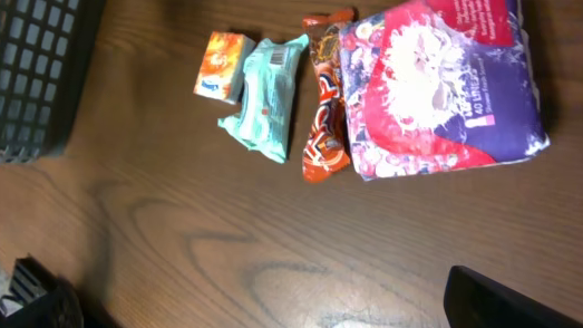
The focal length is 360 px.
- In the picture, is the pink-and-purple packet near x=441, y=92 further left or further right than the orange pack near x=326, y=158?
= right
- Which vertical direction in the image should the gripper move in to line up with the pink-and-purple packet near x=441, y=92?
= up
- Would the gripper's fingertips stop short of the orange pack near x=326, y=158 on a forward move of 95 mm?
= Yep.
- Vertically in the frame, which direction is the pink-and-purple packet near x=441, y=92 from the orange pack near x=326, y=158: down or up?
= up
